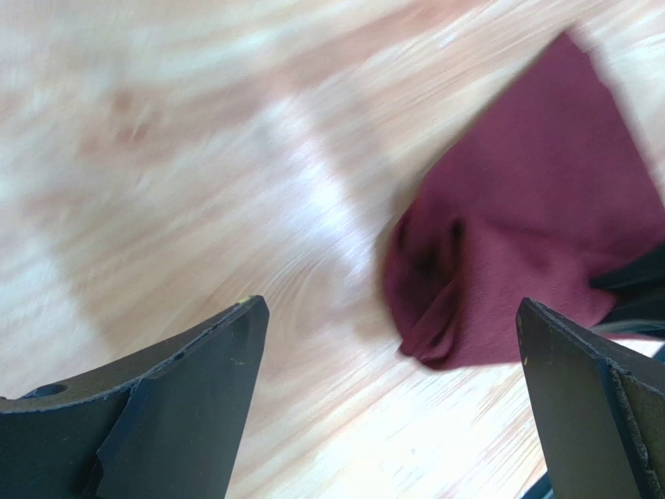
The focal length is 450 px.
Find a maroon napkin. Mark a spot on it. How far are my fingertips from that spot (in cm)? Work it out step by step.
Where the fingertips would meet: pixel (391, 311), depth ≈ 14.9 cm
Maroon napkin: pixel (536, 212), depth ≈ 25.5 cm
Forward = object depth - fingertip depth = 25.5 - 14.9 = 10.6 cm
Right of the fingertips ≈ 8.2 cm
Down from the fingertips ≈ -4.2 cm
Total distance = √(forward² + right² + down²) = √(10.6² + 8.2² + (-4.2)²) = 14.0 cm
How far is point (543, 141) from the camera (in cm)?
25.3
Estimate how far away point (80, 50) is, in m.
0.152
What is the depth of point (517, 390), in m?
0.260
